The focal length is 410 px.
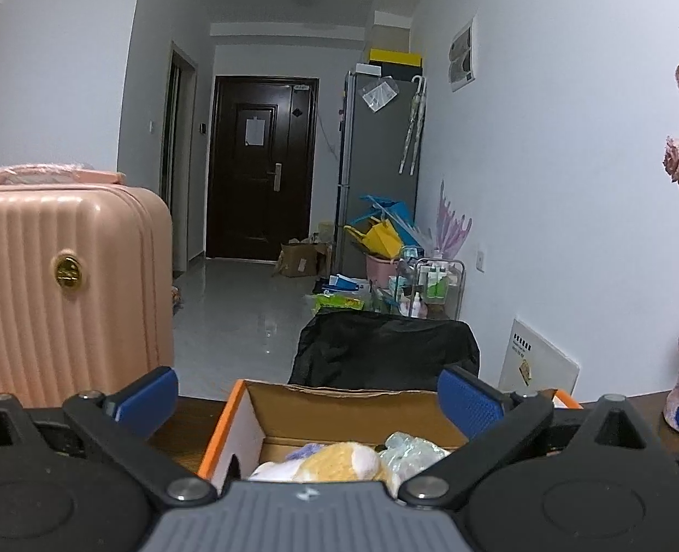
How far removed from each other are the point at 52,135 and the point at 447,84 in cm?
259.3

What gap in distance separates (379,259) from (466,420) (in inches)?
97.56

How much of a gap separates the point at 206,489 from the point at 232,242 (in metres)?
4.815

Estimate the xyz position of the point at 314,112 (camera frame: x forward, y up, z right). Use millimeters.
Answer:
(4408, 1860, -262)

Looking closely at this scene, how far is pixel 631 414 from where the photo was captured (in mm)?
79

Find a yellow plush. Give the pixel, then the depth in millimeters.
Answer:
(334, 462), 221 millimeters

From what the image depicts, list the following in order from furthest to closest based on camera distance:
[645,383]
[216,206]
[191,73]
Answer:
[216,206], [191,73], [645,383]

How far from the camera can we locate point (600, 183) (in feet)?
3.099

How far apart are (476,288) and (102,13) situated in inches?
111.60

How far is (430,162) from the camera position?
2606 millimetres

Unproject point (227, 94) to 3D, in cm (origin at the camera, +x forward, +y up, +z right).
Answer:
(426.2, 209.2, -126.5)

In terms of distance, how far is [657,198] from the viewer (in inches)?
28.40

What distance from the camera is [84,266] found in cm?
26.2

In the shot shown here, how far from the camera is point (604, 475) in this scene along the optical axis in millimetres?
56

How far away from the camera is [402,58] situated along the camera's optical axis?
2789 mm

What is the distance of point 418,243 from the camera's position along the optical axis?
222.6 centimetres

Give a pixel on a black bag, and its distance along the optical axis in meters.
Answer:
[388,350], 1.134 meters

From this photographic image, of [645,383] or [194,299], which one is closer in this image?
[645,383]

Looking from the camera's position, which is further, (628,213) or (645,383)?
(628,213)

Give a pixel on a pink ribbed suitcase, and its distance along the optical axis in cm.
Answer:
[33,298], 26.2 cm
